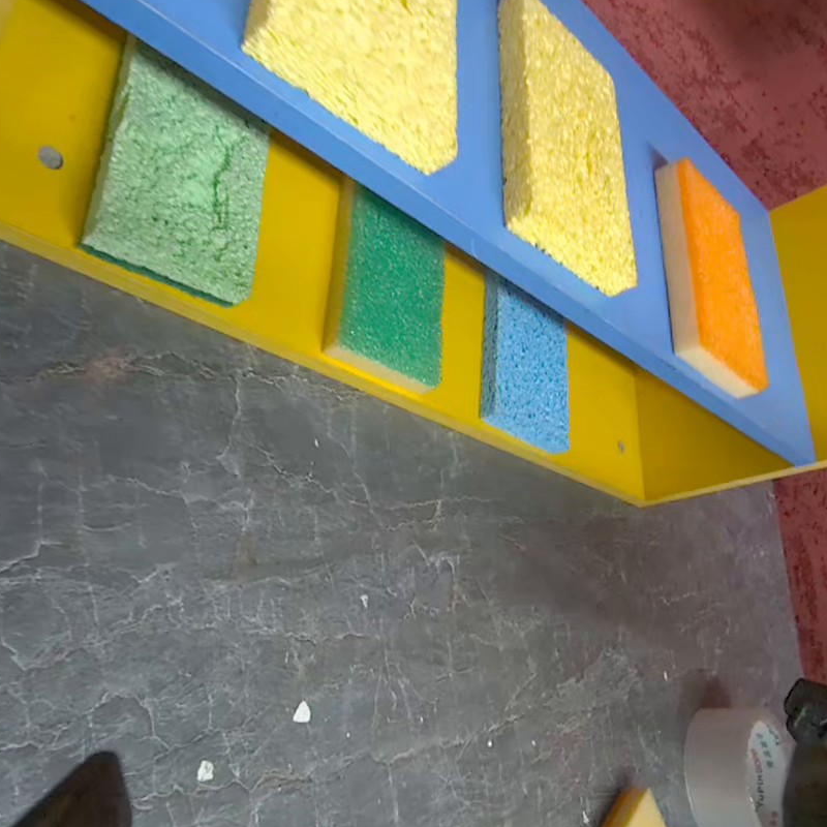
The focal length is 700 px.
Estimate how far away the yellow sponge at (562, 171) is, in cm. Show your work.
Real size ~ 12.5 cm
Edges: (543, 4), (574, 272)
Size in pixels = sqrt((574 - 543)**2 + (272 - 4)**2) = 270 px
Depth = focal length * real size / size in pixels = 700 * 12.5 / 270 = 32.4 cm
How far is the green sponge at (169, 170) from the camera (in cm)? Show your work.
Real size ~ 7.2 cm
Edges: (101, 156), (262, 190)
Size in pixels = sqrt((262 - 101)**2 + (190 - 156)**2) = 165 px
Depth = focal length * real size / size in pixels = 700 * 7.2 / 165 = 30.5 cm
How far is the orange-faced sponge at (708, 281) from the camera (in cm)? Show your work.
Real size ~ 12.4 cm
Edges: (693, 166), (724, 391)
Size in pixels = sqrt((724 - 693)**2 + (391 - 166)**2) = 227 px
Depth = focal length * real size / size in pixels = 700 * 12.4 / 227 = 38.2 cm
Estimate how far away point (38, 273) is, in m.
0.29
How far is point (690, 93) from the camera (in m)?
0.65
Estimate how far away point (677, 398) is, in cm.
56.9
